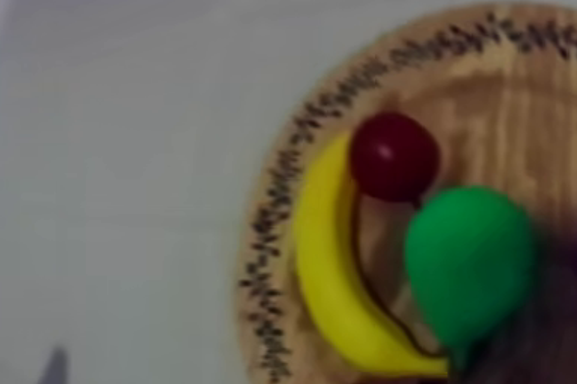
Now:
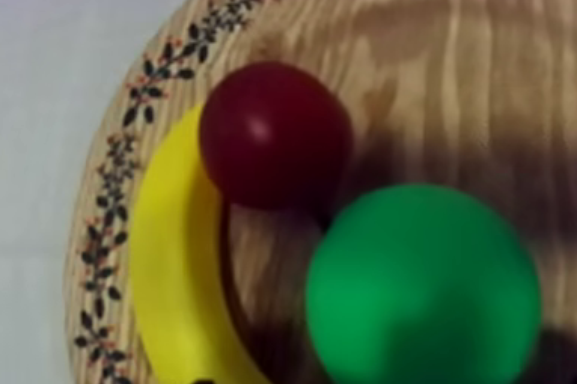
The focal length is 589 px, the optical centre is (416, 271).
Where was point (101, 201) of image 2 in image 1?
[271, 191]
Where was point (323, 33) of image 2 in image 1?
[425, 95]
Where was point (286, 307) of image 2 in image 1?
[390, 263]
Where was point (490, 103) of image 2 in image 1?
[526, 142]
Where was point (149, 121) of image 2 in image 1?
[310, 142]
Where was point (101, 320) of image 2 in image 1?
[263, 268]
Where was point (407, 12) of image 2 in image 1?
[477, 84]
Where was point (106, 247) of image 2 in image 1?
[272, 221]
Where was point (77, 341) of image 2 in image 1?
[242, 282]
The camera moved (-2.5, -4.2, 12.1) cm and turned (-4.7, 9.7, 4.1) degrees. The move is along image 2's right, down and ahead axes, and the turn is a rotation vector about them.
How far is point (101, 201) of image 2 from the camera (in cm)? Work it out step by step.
In image 1: (271, 191)
Lens distortion: too large to triangulate
Depth by eye: about 21.9 cm
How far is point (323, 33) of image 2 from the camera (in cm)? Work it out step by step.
In image 1: (425, 95)
Lens distortion: too large to triangulate
Depth by eye: about 20.5 cm
